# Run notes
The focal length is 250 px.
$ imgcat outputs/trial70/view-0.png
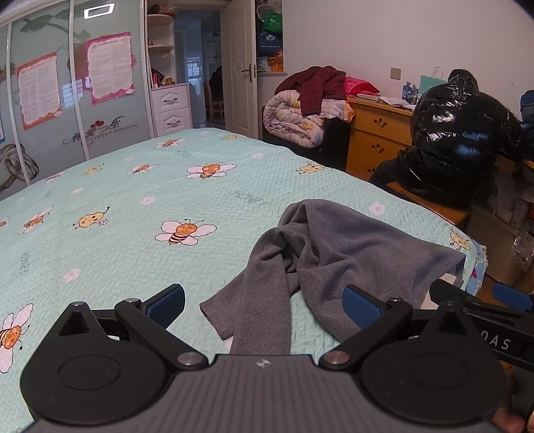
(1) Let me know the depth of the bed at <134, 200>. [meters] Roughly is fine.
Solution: approx. 0.7 m
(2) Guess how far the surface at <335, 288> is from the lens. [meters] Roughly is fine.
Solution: approx. 0.4 m
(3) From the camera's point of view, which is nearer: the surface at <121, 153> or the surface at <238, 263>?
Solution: the surface at <238, 263>
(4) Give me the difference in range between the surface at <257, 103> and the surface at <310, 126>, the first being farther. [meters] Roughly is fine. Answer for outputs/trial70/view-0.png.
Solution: approx. 1.0 m
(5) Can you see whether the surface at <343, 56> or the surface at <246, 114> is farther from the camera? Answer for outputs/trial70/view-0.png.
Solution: the surface at <246, 114>
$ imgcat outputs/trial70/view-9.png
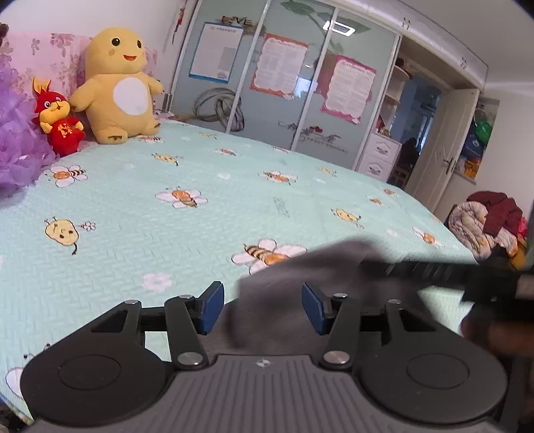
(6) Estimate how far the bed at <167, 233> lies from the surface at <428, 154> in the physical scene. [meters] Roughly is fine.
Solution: approx. 3.3 m
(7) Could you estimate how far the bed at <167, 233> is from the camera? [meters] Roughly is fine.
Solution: approx. 0.5 m
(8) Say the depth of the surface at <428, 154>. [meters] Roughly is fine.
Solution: approx. 2.6 m
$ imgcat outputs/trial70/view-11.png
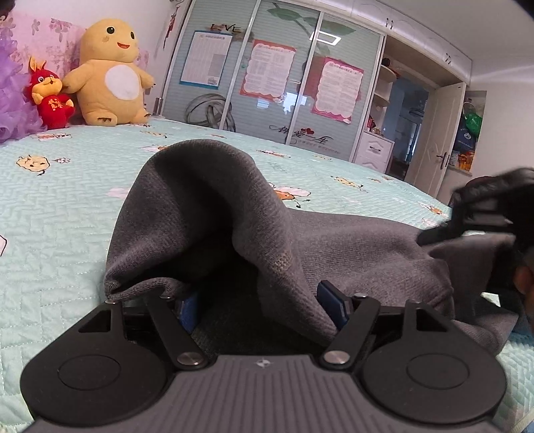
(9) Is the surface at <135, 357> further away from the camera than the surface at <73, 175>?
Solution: no
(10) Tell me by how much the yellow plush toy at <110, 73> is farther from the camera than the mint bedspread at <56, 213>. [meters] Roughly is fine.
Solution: approx. 0.6 m
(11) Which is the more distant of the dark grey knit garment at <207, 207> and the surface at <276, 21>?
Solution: the surface at <276, 21>
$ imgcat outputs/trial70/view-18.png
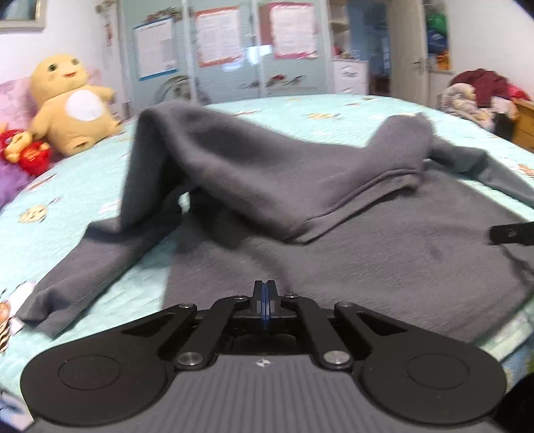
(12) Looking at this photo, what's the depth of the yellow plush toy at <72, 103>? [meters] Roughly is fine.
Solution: approx. 0.8 m
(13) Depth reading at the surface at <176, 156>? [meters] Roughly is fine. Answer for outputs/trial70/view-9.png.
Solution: approx. 0.9 m
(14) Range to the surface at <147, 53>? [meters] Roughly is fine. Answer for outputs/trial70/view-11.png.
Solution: approx. 1.3 m
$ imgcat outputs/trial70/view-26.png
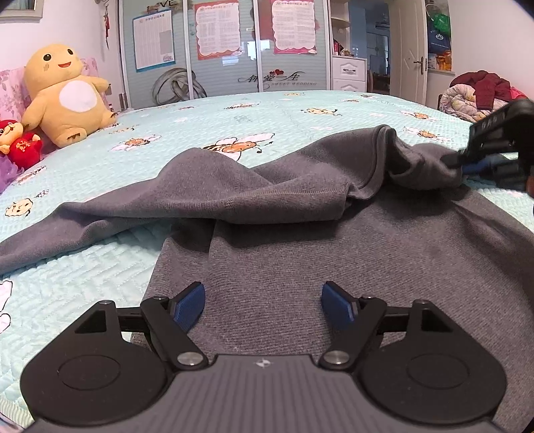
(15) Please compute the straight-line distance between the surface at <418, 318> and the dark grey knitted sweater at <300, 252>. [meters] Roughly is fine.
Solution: approx. 0.1 m
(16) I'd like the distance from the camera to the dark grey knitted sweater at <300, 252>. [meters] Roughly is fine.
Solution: approx. 0.2 m
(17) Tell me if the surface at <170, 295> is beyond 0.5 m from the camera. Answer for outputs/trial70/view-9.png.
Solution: no
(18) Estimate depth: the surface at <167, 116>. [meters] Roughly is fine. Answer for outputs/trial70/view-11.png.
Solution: approx. 2.2 m
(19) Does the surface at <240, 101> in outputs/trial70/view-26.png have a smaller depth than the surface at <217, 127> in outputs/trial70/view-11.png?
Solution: yes
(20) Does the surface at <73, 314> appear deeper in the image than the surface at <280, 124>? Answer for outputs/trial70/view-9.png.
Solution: no
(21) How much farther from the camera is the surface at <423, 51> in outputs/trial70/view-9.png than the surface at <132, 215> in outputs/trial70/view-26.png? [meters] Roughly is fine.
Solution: 1.5 m
